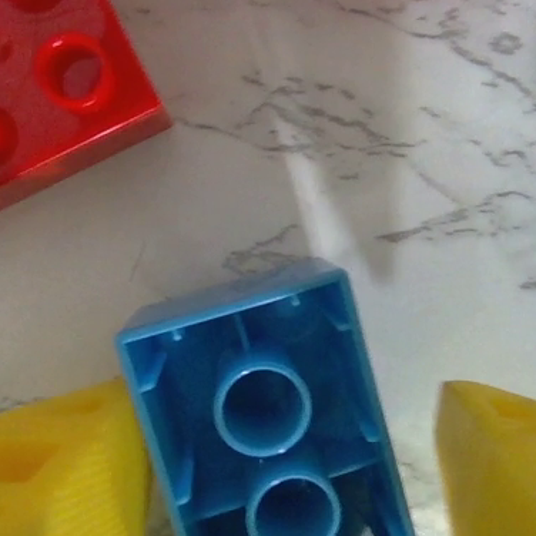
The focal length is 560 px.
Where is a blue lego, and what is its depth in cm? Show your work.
Position in the image: (301, 415)
Opposite edges: (156, 472), (381, 413)
Apparent size = sqrt((381 - 156)^2 + (472 - 413)^2) = 233 px
Actual size: about 3.2 cm
Distance from the camera = focal length * actual size / apparent size = 560 * 3.2 / 233 = 7.7 cm
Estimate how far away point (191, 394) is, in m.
0.091
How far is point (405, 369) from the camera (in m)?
0.101
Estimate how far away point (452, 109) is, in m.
0.099
